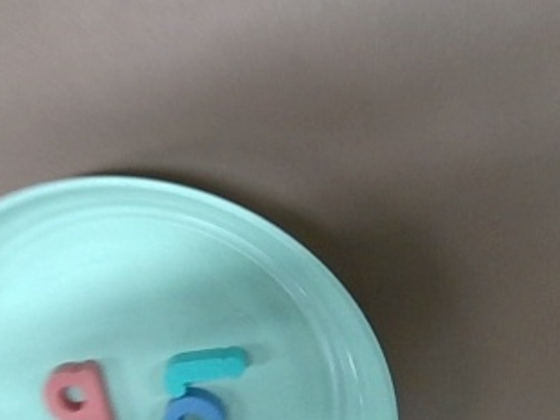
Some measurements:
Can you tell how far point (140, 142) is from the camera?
25.4 centimetres

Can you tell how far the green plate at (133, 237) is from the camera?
25.5 centimetres

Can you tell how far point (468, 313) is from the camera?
27.5 centimetres

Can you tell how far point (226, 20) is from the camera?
24.4 centimetres

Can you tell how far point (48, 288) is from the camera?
26.2 centimetres

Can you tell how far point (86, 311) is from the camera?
26.6 centimetres

